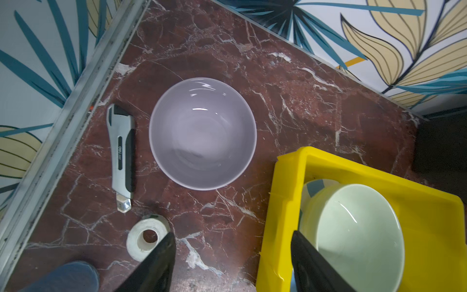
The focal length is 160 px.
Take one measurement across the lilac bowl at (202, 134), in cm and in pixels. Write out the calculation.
Physical size ≈ 15.6 cm
Edge pixels: (151, 150), (253, 116)
Apparent size = sqrt((253 - 151)^2 + (150 - 116)^2) = 108 px
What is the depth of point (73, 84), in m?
0.304
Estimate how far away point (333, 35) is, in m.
0.371
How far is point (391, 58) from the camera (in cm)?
37.8
